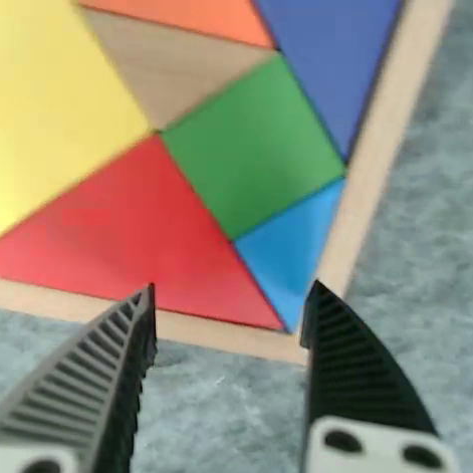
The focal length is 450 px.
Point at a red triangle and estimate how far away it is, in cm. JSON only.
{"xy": [128, 242], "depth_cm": 12.9}
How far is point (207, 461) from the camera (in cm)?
16.5
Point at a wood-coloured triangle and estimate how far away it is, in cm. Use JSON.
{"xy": [162, 65], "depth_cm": 11.3}
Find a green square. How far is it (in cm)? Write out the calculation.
Position in the image: (252, 146)
Edge pixels: (193, 186), (313, 113)
Size in the image = sqrt((313 - 193)^2 + (186 - 113)^2) = 140 px
True size: about 3.6 cm
Distance = focal length * true size / size in the image = 450 * 3.6 / 140 = 11.6 cm
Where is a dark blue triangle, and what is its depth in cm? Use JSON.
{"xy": [326, 51], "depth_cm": 11.1}
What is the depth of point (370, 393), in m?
0.08
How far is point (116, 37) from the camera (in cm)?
11.1
